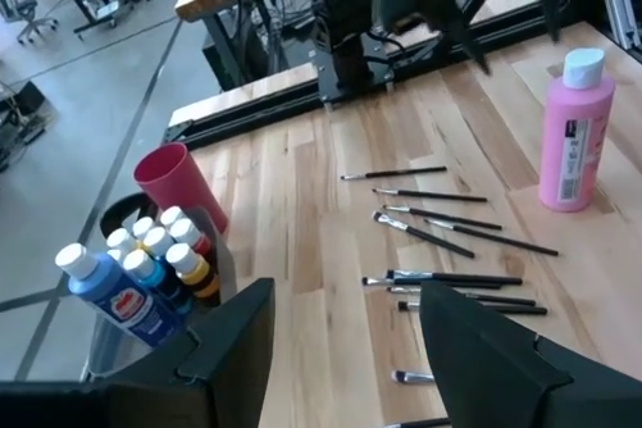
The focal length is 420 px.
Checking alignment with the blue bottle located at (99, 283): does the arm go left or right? Left, as far as I can tell.
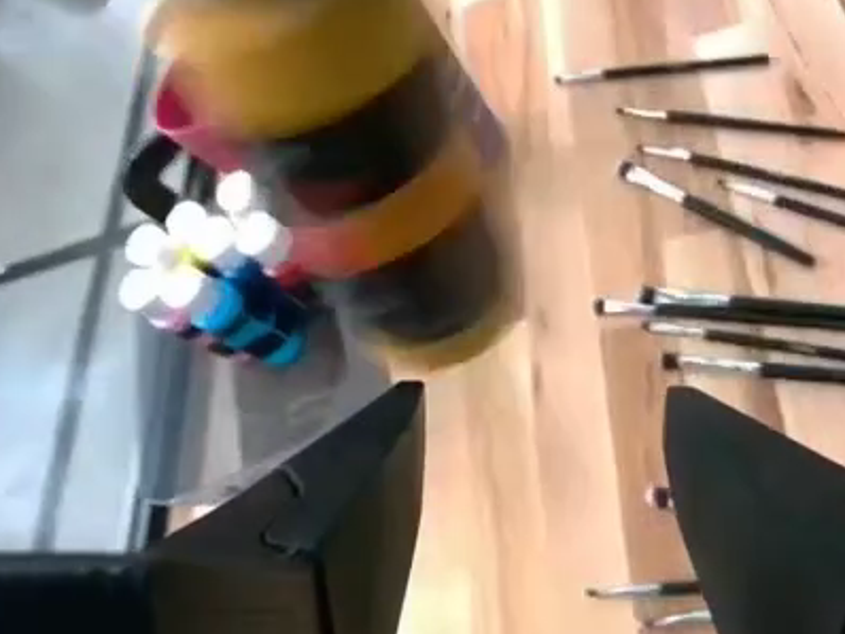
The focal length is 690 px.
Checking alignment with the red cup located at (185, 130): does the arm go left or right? Left, as far as I can tell.
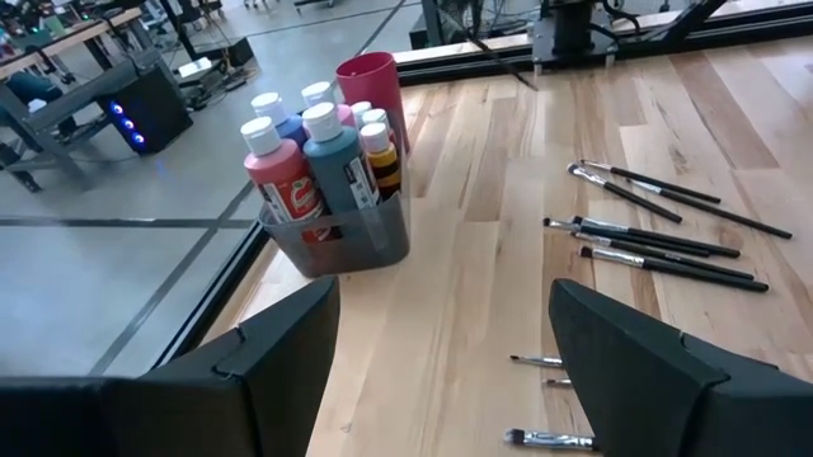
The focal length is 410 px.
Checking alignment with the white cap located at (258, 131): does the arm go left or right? Left, as far as I can tell.
